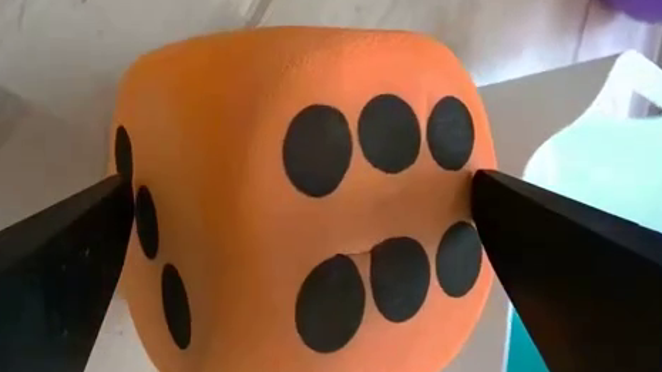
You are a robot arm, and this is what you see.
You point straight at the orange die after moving 6 mm left and 15 mm up.
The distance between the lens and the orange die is 81 mm.
